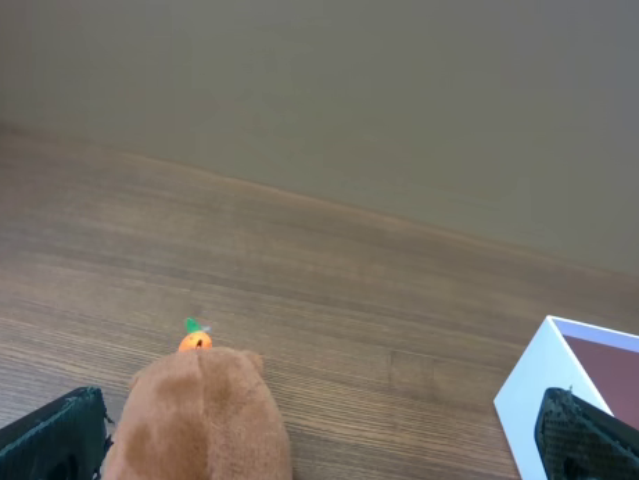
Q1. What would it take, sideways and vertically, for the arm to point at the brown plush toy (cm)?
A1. Left: 5.2 cm / down: 8.5 cm.

